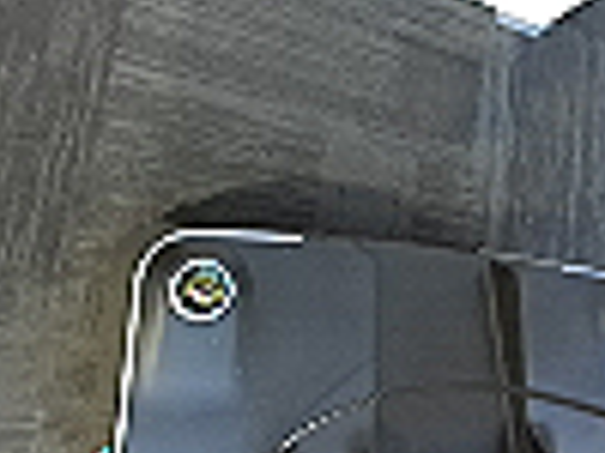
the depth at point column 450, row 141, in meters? 0.94
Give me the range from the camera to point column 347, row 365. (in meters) 0.53
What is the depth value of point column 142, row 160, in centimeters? 77
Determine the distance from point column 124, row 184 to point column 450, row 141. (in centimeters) 54
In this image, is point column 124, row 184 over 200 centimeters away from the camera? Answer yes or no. No
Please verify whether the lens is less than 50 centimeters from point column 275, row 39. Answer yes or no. No
